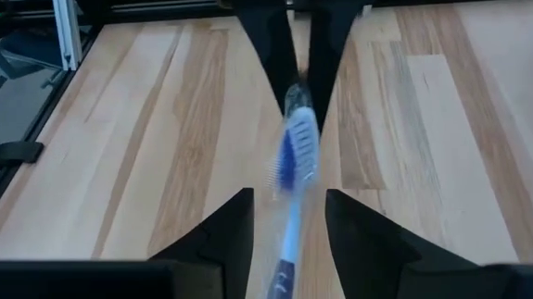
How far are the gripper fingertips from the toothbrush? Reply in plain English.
14 mm, roughly.
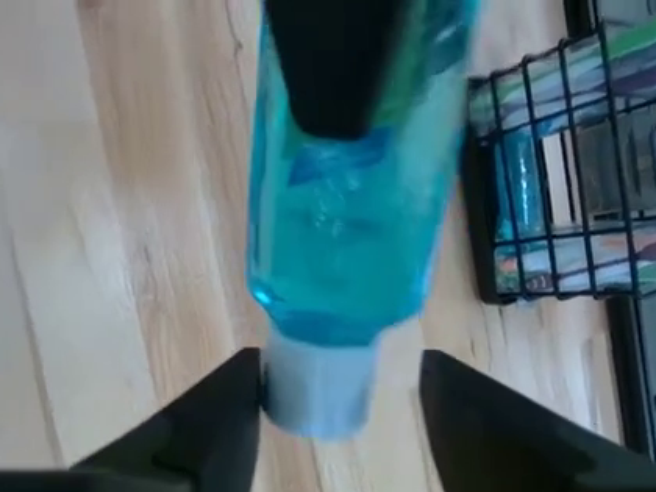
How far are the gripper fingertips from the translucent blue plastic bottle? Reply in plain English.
42 mm, roughly.
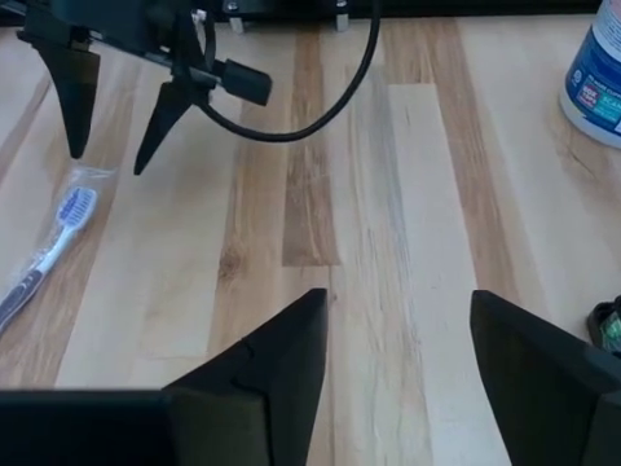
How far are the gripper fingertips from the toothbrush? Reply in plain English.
281 mm, roughly.
